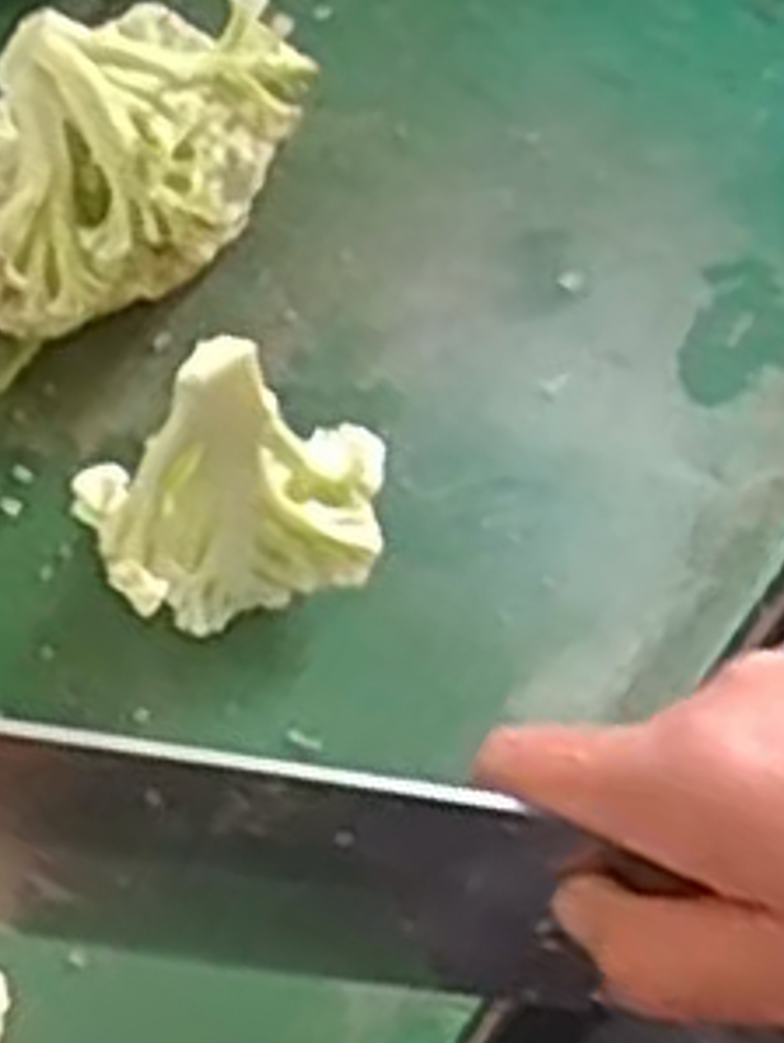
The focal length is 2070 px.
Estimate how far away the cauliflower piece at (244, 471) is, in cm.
51.0
